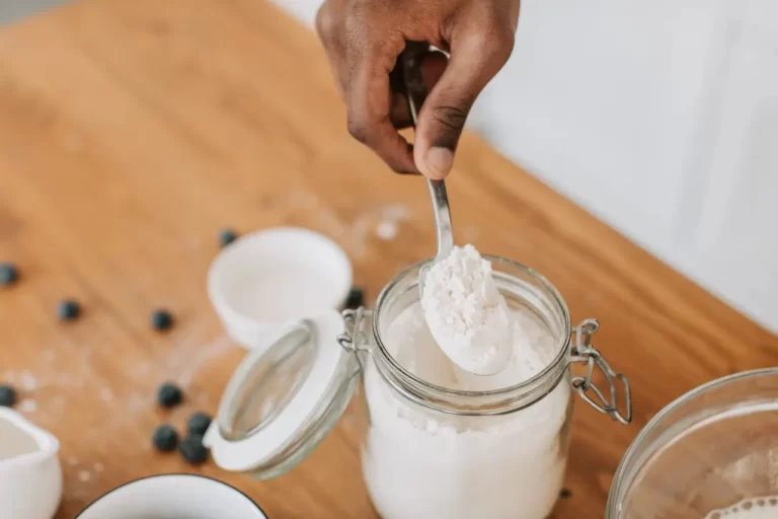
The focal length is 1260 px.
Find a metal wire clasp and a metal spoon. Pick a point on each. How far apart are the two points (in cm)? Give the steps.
Metal wire clasp: pixel (606, 369), depth: about 57.6 cm
Metal spoon: pixel (435, 186), depth: about 62.1 cm
Gap across the image: about 11.5 cm
Depth gap = 62.1 - 57.6 = 4.5 cm
Distance = sqrt(gap across the image^2 + depth gap^2) = sqrt(11.5^2 + 4.5^2) = 12.3 cm
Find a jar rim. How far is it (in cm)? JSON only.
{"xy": [491, 392], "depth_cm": 54.0}
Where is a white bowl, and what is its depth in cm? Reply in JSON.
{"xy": [277, 281], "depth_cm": 76.8}
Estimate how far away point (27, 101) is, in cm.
90.8
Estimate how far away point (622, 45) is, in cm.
87.3
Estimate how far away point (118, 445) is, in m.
0.680
